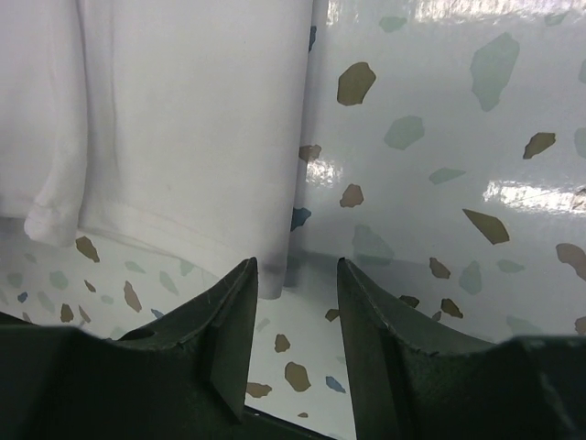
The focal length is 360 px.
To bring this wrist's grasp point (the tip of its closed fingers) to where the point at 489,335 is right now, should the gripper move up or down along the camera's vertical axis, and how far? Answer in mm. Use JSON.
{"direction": "down", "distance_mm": 26}

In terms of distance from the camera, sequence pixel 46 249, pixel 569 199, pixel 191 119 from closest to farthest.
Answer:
pixel 569 199 → pixel 191 119 → pixel 46 249

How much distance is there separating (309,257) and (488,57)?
0.100m

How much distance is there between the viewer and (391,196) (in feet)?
0.454

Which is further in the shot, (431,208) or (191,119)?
(191,119)

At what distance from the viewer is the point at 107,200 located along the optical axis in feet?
0.631

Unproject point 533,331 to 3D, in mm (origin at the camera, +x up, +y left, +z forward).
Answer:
(-40, -88, 135)

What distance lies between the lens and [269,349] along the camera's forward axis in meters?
0.190

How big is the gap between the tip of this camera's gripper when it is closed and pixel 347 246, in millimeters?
23

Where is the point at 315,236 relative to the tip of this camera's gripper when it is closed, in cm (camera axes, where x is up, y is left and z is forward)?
(1.3, -0.8, 0.7)

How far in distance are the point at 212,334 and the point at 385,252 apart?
3.52 inches

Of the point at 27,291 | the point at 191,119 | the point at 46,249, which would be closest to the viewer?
the point at 191,119

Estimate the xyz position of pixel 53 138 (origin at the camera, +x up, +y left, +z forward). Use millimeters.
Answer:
(47, 134, 193)

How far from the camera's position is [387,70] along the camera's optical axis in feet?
0.406

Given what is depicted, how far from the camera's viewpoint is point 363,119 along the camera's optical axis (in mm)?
132

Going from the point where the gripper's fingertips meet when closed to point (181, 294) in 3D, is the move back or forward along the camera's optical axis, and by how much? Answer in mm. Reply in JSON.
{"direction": "forward", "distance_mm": 52}

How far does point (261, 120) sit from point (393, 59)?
54mm

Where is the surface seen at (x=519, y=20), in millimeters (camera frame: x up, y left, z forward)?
(61, -65, 106)

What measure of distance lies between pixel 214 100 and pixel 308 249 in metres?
0.075

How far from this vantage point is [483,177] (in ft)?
0.406

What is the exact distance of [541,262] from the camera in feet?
0.413

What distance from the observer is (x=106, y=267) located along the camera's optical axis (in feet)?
0.716

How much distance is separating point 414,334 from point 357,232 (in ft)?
0.253

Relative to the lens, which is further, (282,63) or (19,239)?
(19,239)

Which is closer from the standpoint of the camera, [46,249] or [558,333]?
[558,333]

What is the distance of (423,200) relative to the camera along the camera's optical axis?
0.134 m

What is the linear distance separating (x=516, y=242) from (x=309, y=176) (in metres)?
0.080
